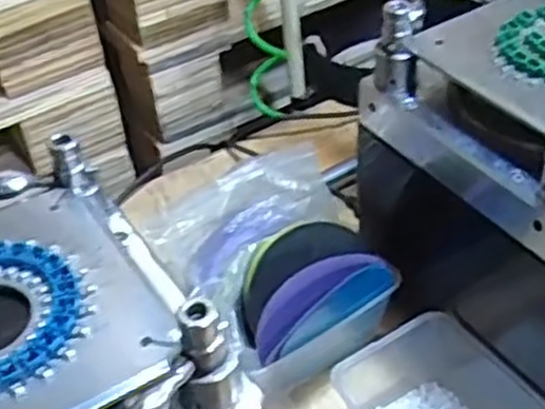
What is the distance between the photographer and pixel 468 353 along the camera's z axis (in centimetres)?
64.7

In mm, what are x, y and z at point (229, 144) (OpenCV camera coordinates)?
(-53, -73, 986)

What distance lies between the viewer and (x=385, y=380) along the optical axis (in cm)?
69.4

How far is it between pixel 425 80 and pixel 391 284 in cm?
17.4

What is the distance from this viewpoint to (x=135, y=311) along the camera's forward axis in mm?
423

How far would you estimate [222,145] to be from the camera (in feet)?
3.255

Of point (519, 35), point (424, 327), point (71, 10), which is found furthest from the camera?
point (71, 10)

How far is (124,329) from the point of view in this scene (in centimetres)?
41.4

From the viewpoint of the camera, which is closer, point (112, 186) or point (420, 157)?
point (420, 157)

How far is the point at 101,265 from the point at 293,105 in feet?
2.046

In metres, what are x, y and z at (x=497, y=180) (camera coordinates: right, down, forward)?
(0.151, -0.016, 0.540)

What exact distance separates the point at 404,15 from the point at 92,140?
0.541 meters

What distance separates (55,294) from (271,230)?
1.008 ft

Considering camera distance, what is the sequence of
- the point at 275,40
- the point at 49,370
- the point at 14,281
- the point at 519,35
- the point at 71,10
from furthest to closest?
1. the point at 275,40
2. the point at 71,10
3. the point at 519,35
4. the point at 14,281
5. the point at 49,370

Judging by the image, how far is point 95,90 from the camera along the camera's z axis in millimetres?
982

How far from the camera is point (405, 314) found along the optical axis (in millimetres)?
736

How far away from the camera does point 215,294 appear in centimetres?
66.7

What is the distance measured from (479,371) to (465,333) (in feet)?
0.111

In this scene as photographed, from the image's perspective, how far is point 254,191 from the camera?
70.7 centimetres

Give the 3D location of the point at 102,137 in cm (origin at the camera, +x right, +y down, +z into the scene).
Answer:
(-21.8, -8.6, 102.7)

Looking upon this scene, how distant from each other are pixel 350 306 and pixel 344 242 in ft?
0.217

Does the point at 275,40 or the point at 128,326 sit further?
the point at 275,40

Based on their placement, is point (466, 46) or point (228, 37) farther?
point (228, 37)
